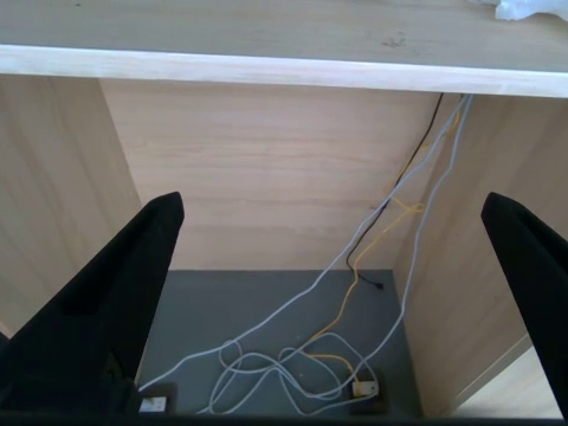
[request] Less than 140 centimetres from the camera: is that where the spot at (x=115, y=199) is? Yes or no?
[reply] yes
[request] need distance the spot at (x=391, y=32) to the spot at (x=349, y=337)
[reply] Best guess: 101.8 centimetres.
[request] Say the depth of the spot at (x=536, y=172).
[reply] Looks like 63.0 centimetres.
